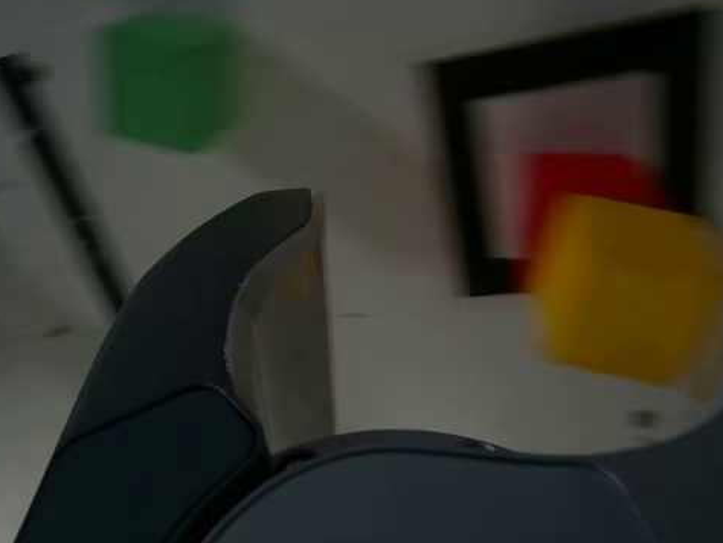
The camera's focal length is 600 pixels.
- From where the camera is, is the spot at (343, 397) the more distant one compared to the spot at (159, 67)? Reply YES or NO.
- YES
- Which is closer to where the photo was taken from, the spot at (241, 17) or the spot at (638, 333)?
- the spot at (638, 333)
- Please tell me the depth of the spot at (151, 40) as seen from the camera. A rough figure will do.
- 8 inches
